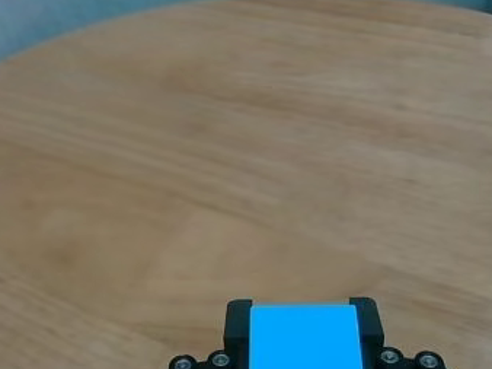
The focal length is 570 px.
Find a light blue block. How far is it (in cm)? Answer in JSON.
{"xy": [306, 356], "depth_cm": 14.6}
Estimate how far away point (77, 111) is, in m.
0.377
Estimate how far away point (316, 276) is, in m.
0.269
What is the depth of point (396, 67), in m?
0.372
